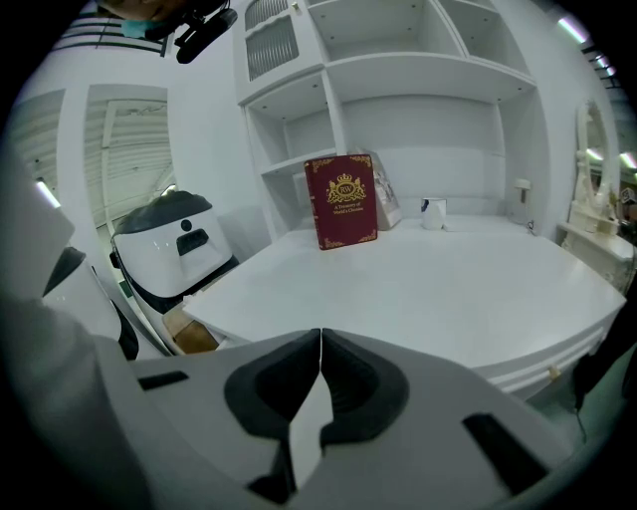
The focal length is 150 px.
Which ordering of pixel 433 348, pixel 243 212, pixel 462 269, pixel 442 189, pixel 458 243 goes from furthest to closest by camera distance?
1. pixel 243 212
2. pixel 442 189
3. pixel 458 243
4. pixel 462 269
5. pixel 433 348

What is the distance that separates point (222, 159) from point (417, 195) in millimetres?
1086

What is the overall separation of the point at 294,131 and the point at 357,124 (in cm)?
27.9

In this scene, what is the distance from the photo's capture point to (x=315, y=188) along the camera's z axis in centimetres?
34.3

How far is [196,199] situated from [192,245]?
241 mm

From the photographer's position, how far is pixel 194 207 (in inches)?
22.90

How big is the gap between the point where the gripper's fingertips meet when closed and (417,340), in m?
0.124

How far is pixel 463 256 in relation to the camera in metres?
0.254

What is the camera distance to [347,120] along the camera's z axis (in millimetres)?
491

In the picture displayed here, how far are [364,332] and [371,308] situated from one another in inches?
1.60

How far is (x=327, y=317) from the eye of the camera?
0.197 meters

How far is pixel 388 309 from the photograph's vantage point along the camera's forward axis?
18.8cm

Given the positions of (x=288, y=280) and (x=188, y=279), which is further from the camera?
(x=188, y=279)

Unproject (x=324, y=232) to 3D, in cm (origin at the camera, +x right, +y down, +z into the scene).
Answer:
(0.5, -5.5, 38.4)

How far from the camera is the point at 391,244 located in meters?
0.367

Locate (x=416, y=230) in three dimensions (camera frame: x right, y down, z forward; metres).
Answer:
(0.295, -0.073, 0.427)

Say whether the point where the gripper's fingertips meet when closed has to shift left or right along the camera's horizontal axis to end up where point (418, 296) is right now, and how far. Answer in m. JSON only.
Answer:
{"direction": "right", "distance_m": 0.148}

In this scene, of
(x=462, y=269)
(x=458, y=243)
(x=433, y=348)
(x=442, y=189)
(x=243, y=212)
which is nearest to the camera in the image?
(x=433, y=348)

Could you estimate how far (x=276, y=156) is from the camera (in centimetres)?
52.3

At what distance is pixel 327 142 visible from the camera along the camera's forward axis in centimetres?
54.7

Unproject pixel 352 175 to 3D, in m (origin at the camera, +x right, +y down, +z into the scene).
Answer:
(0.073, -0.191, 0.340)

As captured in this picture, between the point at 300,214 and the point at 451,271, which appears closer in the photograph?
the point at 451,271

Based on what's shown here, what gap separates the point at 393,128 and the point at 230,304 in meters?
0.772

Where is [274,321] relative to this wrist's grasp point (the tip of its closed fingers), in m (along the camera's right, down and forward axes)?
(-0.064, 0.045, 0.096)

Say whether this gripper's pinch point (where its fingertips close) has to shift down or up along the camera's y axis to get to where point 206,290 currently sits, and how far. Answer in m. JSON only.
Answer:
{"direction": "down", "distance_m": 0.035}

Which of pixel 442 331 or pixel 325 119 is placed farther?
pixel 325 119

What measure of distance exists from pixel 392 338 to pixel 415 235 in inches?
13.48
